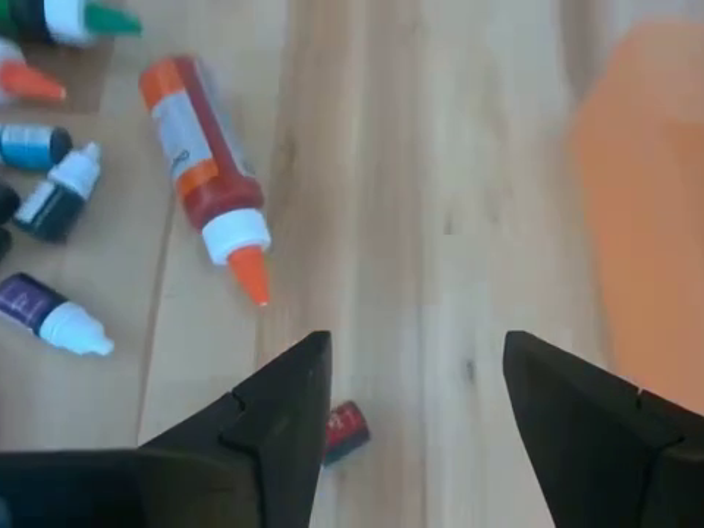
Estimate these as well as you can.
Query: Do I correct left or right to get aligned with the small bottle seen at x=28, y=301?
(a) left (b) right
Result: a
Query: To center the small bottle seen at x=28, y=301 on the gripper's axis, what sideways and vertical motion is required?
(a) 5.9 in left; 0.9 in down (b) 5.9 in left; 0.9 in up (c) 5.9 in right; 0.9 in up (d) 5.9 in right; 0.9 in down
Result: a
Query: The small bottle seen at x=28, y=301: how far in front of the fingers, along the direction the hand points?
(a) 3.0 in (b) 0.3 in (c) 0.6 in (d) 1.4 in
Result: a
